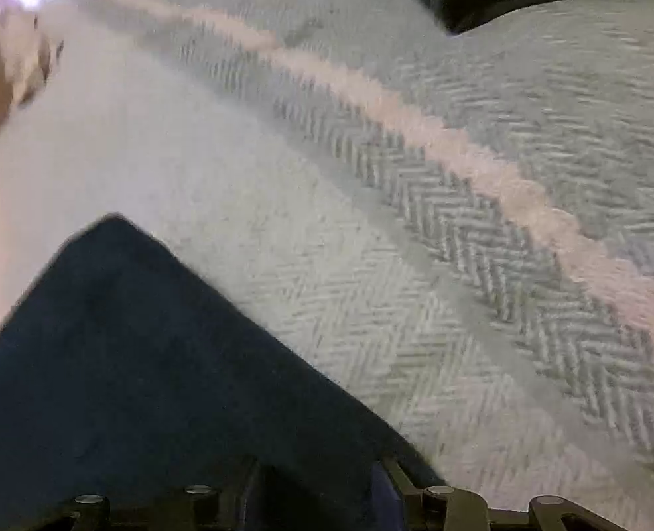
Query: Does the point at column 549, row 132 appear closer to the camera than the point at column 598, row 276 in this picture? Answer in JSON.
Result: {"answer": false}
Query: I want to know how far the point at column 83, row 471 is from the camera. I need it in cm. Answer in JSON.
Result: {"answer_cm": 14.5}
Query: Tell me if the point at column 609, row 496 is beyond 20 centimetres from the camera. Answer in JSON.
Result: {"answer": false}
Query: Please report the distance between the lens and the point at column 531, row 292. I need it in cm. Answer in JSON.
Result: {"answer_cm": 16.6}
Query: depth from camera for the point at column 117, row 357
I need it in cm. Answer in JSON.
Result: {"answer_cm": 16.4}
